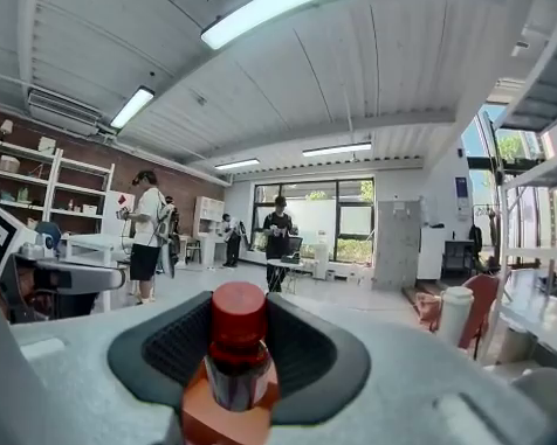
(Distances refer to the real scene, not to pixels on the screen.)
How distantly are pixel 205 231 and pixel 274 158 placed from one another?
3.06m

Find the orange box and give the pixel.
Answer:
(222, 426)

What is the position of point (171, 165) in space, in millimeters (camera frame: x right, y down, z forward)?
(-2674, -1446, 3788)

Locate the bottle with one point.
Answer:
(239, 347)

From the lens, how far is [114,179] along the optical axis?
271.8 cm

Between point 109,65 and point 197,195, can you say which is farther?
point 197,195

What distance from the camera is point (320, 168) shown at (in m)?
4.73

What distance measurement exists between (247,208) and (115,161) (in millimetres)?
3945

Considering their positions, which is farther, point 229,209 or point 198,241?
point 229,209

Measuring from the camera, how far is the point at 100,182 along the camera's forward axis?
2.42 metres

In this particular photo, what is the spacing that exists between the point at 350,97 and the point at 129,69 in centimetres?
295.8

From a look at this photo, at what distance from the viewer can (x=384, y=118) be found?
2.39 m

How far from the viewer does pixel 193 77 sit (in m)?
1.40

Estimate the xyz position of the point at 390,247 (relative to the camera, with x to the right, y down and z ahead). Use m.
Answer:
(2.401, 0.546, 3.643)

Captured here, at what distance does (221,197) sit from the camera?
5.90 meters

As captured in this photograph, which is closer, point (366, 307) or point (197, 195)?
point (366, 307)

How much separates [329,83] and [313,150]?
4.151 ft

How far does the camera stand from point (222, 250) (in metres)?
5.50

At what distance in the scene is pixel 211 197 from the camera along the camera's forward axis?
17.918 feet
